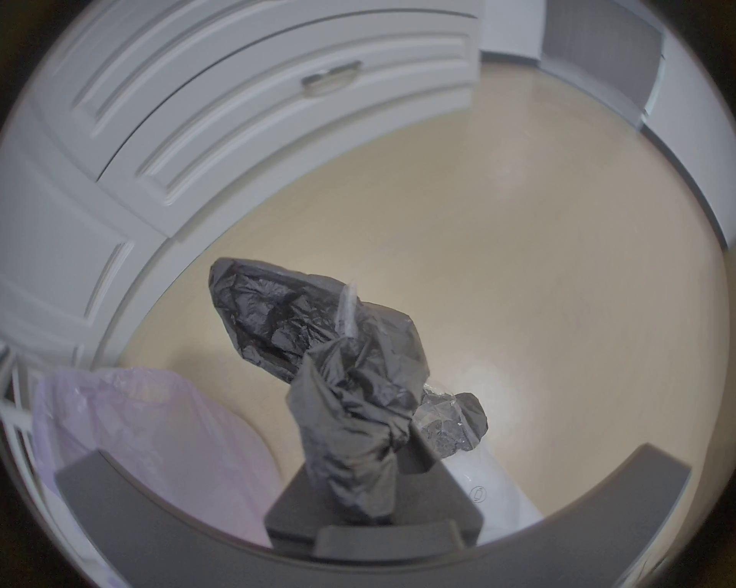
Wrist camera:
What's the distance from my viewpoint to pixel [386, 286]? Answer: 24.9 centimeters
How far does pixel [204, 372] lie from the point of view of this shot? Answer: 26.0 centimeters
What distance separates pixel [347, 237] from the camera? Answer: 28.6 centimeters
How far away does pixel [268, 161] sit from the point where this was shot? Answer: 29.3 centimeters
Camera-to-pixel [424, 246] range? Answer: 25.8 centimeters
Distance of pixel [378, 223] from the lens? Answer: 28.6 centimeters
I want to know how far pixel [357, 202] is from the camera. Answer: 30.9 centimeters
